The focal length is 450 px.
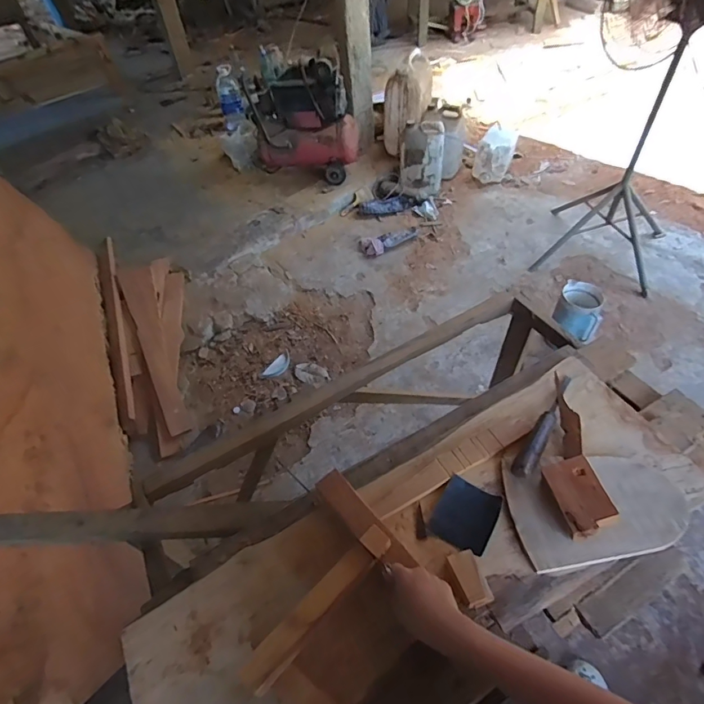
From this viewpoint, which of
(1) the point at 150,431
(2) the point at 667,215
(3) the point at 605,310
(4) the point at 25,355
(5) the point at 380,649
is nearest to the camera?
(5) the point at 380,649

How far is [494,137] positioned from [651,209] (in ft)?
2.91

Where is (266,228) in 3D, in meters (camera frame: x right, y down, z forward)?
(-0.429, -0.619, 2.260)

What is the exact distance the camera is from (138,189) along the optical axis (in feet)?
8.37

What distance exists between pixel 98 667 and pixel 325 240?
184.5 cm

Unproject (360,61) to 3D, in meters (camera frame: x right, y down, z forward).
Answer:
(0.043, -1.526, 2.357)

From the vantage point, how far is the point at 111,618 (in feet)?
3.57

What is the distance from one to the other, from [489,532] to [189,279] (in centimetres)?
175.5

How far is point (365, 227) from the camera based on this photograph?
232.9cm

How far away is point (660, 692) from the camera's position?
1.06 metres

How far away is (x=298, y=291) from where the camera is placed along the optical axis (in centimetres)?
206.9

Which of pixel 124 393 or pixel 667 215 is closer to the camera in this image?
pixel 124 393

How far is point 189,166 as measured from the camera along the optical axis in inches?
102.25

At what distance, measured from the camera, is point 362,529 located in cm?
63.3

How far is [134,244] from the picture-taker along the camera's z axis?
208.9 centimetres

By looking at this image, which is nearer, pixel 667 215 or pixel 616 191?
pixel 616 191

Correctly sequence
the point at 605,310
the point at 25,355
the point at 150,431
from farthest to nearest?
the point at 605,310 > the point at 150,431 > the point at 25,355

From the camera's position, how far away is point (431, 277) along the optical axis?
207.2 cm

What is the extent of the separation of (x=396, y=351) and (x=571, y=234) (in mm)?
1576

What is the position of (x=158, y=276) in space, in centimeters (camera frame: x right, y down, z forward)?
(-85.4, -33.2, 198.2)

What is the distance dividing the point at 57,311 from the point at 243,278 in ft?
2.50

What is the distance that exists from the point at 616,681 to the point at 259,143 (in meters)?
2.63

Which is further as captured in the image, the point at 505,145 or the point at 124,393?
the point at 505,145
